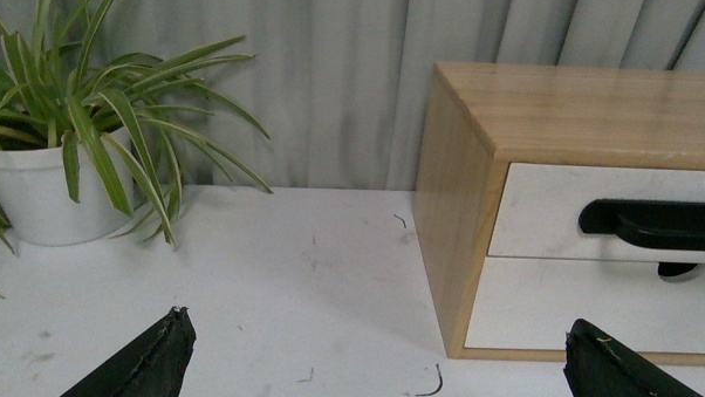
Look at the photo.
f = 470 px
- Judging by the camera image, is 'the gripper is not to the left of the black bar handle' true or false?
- False.
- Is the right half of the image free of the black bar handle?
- No.
